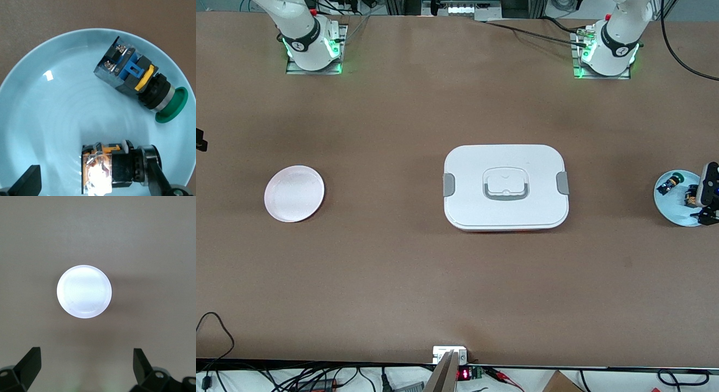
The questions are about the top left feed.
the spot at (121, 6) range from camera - 18 centimetres
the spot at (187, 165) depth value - 17 centimetres
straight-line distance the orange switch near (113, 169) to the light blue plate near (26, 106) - 9 centimetres
